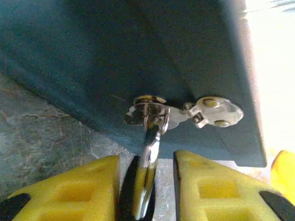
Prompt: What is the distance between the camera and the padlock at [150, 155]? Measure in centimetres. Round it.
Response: The camera is 8 cm from the padlock at [150, 155].

